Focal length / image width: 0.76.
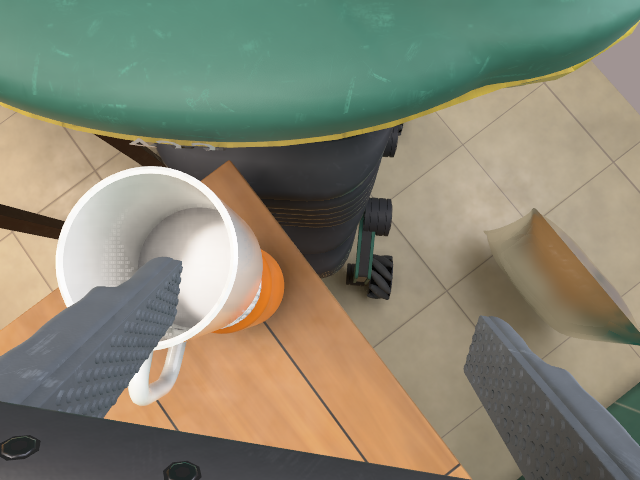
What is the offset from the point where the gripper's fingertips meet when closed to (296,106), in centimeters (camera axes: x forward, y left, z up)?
(7.6, 1.5, 10.0)

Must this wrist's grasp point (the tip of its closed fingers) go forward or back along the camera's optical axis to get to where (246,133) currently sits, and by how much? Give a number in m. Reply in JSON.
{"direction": "forward", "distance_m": 0.091}

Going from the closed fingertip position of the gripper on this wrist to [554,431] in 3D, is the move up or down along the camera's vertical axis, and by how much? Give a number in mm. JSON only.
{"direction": "down", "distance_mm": 19}

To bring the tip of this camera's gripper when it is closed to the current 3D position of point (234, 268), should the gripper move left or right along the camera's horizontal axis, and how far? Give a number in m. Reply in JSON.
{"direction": "left", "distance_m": 0.048}

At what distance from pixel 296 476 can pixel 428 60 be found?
23.6 centimetres

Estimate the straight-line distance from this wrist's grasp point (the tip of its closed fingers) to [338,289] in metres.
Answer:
1.204

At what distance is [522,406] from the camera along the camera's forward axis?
14.0 centimetres

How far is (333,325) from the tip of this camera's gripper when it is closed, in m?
0.305

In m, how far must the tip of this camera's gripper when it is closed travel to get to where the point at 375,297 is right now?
1.139

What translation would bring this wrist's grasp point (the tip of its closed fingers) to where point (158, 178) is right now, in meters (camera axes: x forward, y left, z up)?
(0.097, 0.095, 0.064)

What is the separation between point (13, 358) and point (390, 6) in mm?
237

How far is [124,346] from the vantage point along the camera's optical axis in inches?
5.02

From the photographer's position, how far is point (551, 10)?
251mm

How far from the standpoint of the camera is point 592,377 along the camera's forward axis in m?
1.326

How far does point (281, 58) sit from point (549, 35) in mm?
139

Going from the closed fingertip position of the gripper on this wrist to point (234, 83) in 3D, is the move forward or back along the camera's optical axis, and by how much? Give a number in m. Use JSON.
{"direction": "forward", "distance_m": 0.074}

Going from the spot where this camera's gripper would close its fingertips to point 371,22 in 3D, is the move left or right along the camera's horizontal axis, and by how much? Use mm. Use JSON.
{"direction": "right", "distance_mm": 24}

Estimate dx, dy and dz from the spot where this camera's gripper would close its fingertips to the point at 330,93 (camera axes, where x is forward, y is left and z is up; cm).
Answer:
(7.4, -0.3, 10.6)

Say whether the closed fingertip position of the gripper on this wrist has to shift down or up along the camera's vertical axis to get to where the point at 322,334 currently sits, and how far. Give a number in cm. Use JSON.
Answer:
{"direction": "down", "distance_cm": 6.4}

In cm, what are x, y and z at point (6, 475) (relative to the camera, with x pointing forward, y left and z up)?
(5.7, 3.7, -2.8)
